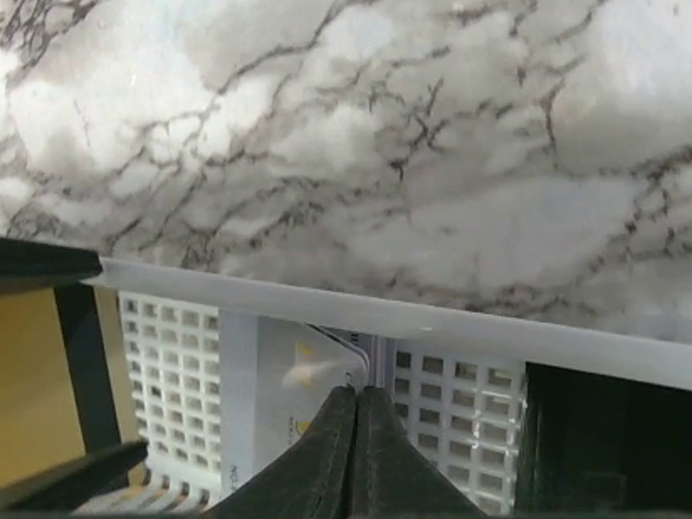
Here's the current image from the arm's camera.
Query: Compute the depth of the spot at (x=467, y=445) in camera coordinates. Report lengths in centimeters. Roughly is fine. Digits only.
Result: 17
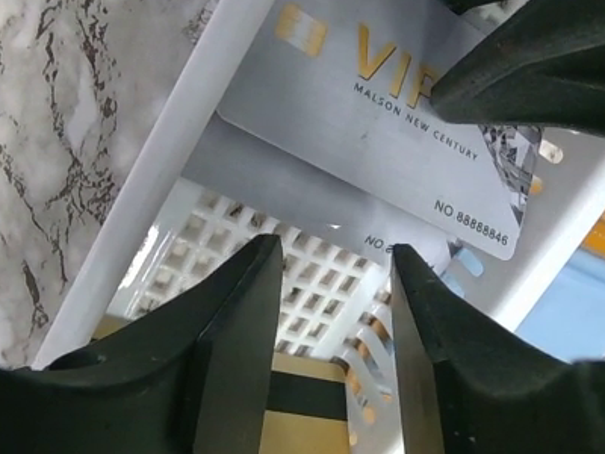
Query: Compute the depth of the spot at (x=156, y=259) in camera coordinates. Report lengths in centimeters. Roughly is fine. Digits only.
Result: 17
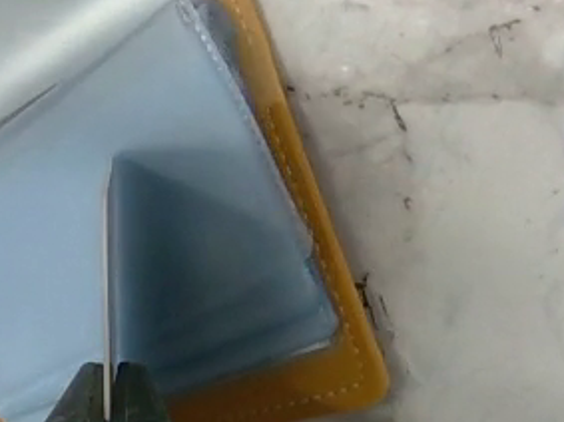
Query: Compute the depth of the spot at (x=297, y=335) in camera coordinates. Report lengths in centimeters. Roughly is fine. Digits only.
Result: 15
